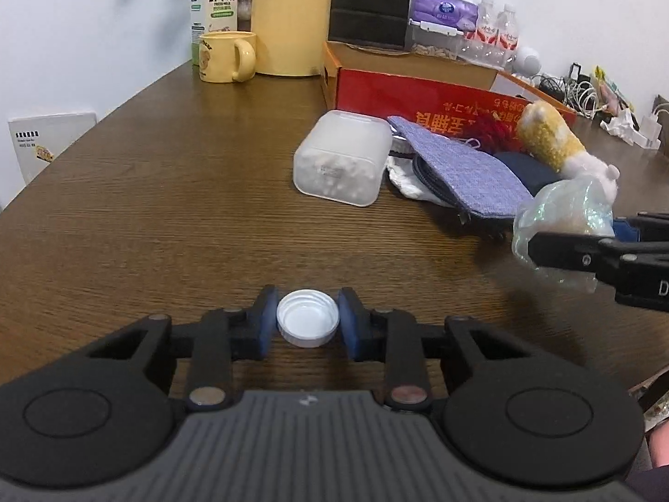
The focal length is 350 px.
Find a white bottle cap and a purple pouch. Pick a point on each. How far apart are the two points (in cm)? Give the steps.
White bottle cap: at (308, 318), depth ≈ 15.2 cm
Purple pouch: at (464, 170), depth ≈ 24.1 cm
Gap in the image plane ≈ 14.1 cm
Depth gap = 24.1 - 15.2 = 8.9 cm
Total distance = √(gap in the image plane² + depth gap²) = √(14.1² + 8.9²) = 16.7 cm
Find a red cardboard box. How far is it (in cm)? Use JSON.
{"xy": [423, 101], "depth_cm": 33.9}
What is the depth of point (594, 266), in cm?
11.9
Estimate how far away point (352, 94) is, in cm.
33.6
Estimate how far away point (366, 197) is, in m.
0.24
